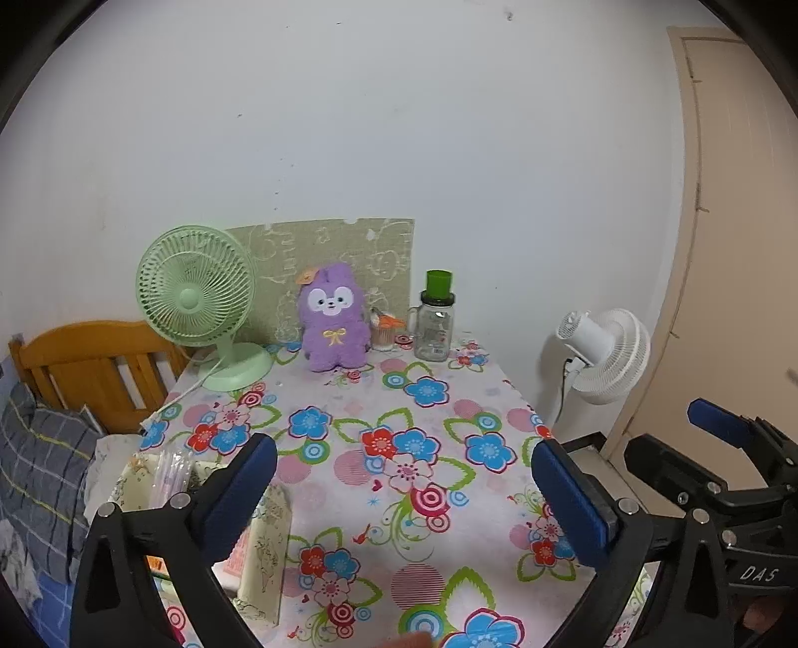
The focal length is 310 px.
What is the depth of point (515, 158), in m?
0.605
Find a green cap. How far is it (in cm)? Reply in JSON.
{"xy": [439, 279], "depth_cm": 58.5}
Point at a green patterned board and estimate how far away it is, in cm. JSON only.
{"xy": [375, 246], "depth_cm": 65.8}
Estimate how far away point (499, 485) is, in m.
0.378
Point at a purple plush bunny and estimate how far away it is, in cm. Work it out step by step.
Location: (336, 336)
Edges: (301, 321), (361, 313)
Span in the image = sqrt((361 - 301)^2 + (321 - 313)^2) = 61 px
Physical span: about 12.6 cm
Distance = focal length * physical span / span in the image = 310 * 12.6 / 61 = 64.0 cm
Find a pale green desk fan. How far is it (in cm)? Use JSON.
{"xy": [195, 277], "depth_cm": 38.5}
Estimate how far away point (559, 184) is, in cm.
65.3
